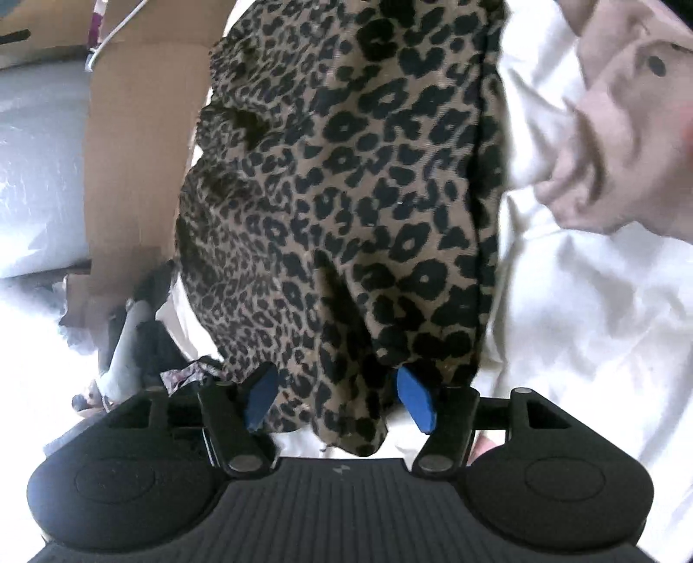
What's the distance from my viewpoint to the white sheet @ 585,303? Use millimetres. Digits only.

124

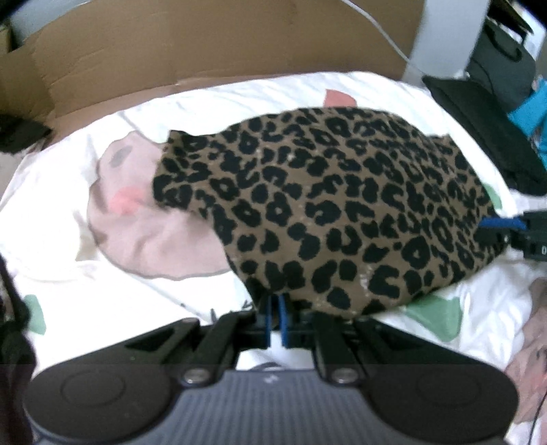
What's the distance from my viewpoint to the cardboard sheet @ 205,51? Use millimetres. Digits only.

341

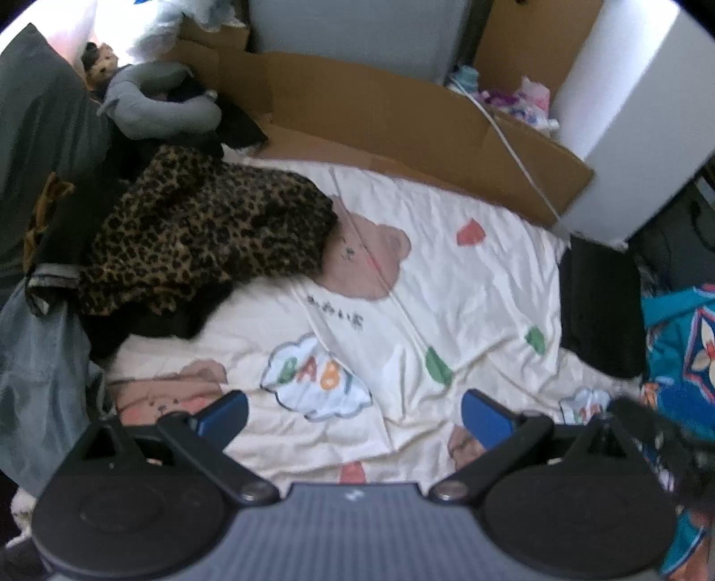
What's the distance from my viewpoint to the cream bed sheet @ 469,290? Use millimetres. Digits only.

585

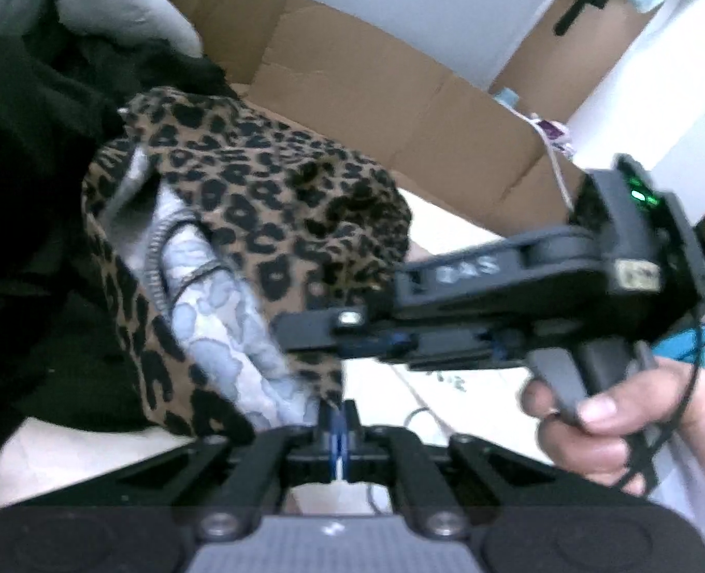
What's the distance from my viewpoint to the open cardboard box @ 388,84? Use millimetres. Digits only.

580

